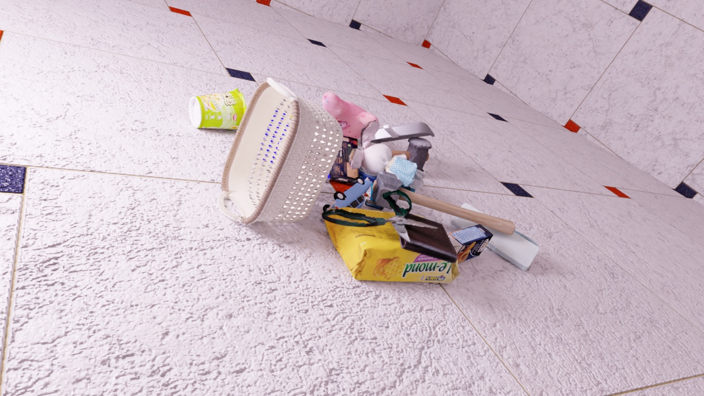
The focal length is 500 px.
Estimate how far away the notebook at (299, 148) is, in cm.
117.4
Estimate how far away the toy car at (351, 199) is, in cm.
102.5
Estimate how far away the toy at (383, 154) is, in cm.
120.4
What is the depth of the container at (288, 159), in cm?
89.7
